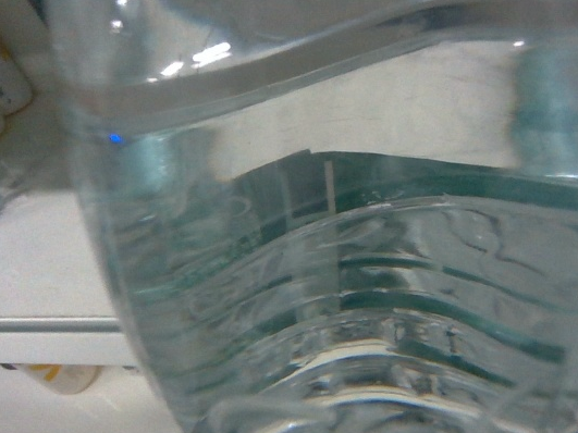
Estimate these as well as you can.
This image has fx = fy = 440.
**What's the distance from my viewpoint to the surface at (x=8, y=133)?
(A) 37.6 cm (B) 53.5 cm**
(B)

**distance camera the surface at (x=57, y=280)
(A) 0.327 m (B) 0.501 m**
(A)

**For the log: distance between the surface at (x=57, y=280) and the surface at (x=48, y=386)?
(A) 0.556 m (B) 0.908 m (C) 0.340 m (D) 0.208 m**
(C)

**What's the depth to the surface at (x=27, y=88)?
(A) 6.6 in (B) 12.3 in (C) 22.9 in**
(C)

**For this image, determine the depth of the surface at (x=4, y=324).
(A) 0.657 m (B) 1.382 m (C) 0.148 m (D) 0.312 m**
(D)

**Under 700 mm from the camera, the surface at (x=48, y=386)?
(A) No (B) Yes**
(B)

